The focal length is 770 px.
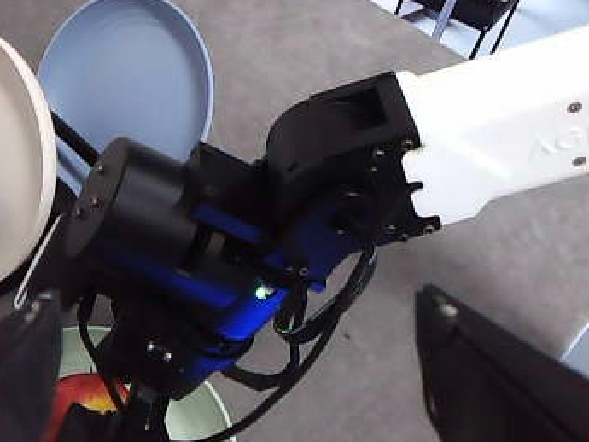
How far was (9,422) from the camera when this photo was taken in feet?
0.350

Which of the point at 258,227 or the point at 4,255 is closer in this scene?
the point at 258,227

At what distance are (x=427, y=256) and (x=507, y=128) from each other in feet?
1.377

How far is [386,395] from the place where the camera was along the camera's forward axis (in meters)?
0.631

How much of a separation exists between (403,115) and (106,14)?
414mm

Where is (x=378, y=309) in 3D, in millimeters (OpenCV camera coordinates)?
(73, 77, 694)

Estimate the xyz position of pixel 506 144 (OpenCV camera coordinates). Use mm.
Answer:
(94, -35, 351)

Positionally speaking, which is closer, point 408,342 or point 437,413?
point 437,413

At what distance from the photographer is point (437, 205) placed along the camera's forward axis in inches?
14.39

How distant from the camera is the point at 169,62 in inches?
25.96

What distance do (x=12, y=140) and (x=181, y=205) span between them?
0.262m

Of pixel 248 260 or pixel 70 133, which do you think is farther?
pixel 70 133

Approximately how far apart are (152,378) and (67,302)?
0.091 meters

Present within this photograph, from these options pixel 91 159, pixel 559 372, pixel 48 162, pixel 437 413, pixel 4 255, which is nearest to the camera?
pixel 559 372

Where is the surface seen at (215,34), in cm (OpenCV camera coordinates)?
(-9.9, -23.5, 95.8)

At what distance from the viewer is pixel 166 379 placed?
0.402 m

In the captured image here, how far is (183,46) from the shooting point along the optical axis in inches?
25.62

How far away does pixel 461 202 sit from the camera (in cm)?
36.6

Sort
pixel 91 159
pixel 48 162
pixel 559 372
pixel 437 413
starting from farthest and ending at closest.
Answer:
pixel 91 159 → pixel 48 162 → pixel 437 413 → pixel 559 372

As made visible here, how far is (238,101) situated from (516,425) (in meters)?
0.786

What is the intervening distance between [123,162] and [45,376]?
0.795ft

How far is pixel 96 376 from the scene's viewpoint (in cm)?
50.3

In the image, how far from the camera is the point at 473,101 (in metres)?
0.346
